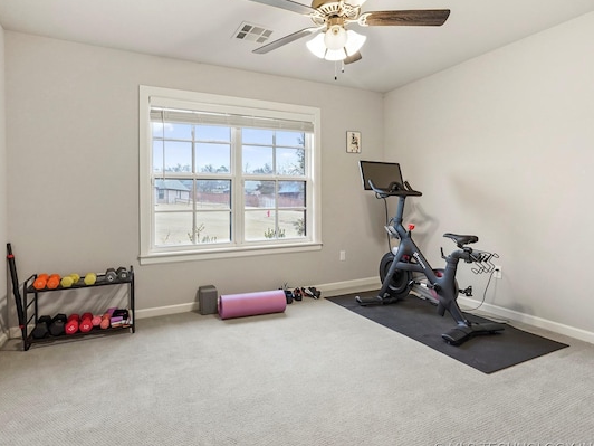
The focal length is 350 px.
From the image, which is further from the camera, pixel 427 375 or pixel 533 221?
pixel 533 221

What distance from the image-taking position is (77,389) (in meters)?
2.14

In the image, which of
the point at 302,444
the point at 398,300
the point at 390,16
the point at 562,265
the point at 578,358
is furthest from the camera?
the point at 398,300

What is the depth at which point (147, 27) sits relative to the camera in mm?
2917

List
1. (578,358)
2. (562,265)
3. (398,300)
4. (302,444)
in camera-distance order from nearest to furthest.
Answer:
(302,444), (578,358), (562,265), (398,300)

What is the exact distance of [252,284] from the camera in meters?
4.08

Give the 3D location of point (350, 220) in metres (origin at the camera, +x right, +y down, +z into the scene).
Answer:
(0.70, -0.03, 4.74)

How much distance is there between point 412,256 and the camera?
3.81m

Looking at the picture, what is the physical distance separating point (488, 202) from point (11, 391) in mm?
4228

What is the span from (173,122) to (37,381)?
2.52m

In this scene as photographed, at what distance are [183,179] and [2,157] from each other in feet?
5.01

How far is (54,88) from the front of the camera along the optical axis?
3059 millimetres

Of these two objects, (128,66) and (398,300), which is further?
(398,300)

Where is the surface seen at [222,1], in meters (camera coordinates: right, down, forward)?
(-0.55, -1.63, 2.58)

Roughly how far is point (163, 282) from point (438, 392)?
2656 mm

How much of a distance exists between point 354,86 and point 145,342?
3.84 meters

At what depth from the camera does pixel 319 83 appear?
445cm

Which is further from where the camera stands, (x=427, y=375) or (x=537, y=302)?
(x=537, y=302)

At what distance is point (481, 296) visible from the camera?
3847mm

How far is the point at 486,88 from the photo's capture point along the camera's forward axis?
370 cm

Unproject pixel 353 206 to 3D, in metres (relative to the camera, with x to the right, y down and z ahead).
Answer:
(0.74, -0.22, 4.75)

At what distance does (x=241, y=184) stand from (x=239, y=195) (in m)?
0.12

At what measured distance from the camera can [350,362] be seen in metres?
2.57
